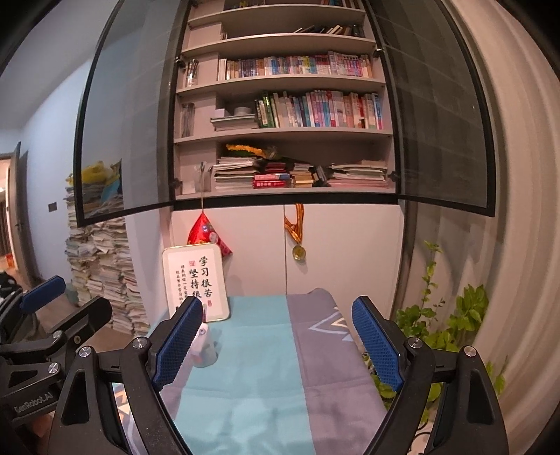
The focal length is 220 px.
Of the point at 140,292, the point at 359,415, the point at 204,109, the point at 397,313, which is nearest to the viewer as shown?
the point at 359,415

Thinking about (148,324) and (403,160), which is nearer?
(403,160)

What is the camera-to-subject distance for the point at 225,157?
94.0cm

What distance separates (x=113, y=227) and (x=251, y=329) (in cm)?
100.2

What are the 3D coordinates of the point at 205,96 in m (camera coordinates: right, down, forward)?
(-0.355, -0.703, 0.846)

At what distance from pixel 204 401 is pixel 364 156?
4.011ft

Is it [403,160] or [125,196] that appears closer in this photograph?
[125,196]

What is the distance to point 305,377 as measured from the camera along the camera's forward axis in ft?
1.297

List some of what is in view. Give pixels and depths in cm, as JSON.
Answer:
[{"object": "green plant", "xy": [445, 333], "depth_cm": 49.2}, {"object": "cup", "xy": [207, 352], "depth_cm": 42.3}]

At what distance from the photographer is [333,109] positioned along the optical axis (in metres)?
0.895

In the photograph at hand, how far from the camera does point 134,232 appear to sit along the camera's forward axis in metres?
0.870

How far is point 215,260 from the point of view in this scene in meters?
0.651

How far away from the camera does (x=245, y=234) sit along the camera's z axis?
0.909 meters

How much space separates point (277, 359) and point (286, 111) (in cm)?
101.9

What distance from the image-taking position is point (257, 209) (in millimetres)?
881

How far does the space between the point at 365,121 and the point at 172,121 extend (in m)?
0.939

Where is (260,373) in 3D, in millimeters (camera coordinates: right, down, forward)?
(-40, 299, 413)

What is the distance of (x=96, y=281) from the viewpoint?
1.096m
